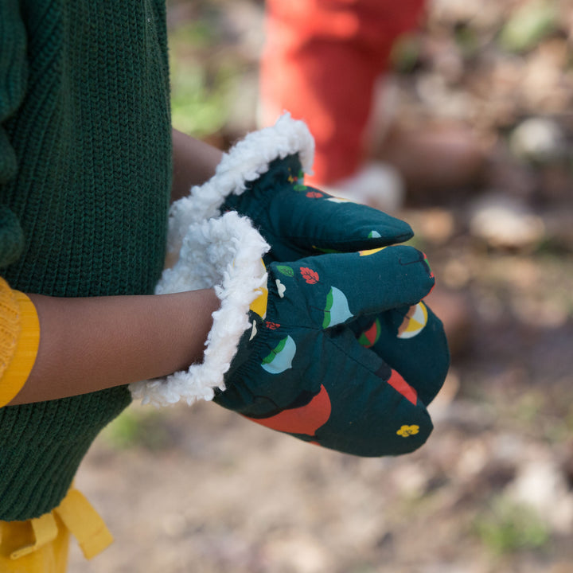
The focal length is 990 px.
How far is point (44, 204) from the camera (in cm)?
46.6
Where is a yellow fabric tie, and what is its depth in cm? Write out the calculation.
Position in the image: (84, 524)
Endpoints: (66, 496), (101, 551)
Apparent size = sqrt((101 - 66)^2 + (551 - 496)^2) = 65 px
Physical size: about 4.0 cm
Distance from the camera = focal length * physical size / apparent size = 990 * 4.0 / 65 = 60.9 cm
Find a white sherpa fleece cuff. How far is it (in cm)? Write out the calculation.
Position in the image: (235, 290)
Endpoints: (177, 401), (238, 215)
Apparent size = sqrt((238 - 177)^2 + (401 - 215)^2) = 196 px
Physical size: about 9.7 cm
Distance from the camera = focal length * physical size / apparent size = 990 * 9.7 / 196 = 49.0 cm
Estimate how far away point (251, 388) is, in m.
0.506
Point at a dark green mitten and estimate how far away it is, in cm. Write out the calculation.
Position in the image: (329, 355)
Endpoints: (315, 441), (350, 253)
Apparent size = sqrt((350 - 315)^2 + (441 - 253)^2) = 191 px
Physical size: about 10.0 cm
Distance from the camera = focal length * physical size / apparent size = 990 * 10.0 / 191 = 51.8 cm
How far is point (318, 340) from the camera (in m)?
0.511
